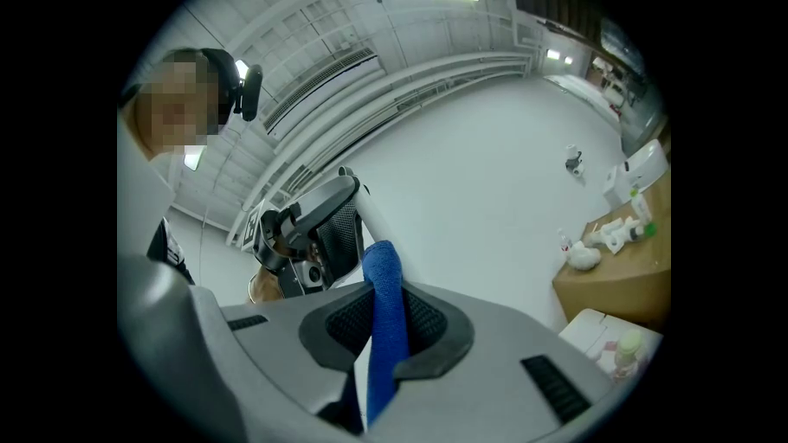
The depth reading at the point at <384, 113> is 1242 millimeters.
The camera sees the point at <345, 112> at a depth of 1059 millimeters.
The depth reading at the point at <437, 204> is 845 millimeters.
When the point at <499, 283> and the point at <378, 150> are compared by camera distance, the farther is the point at <378, 150>.
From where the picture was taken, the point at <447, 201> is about 830 millimeters away.
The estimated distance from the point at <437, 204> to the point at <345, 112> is 1256 millimeters.
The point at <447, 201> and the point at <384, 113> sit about 1222 millimeters from each other.
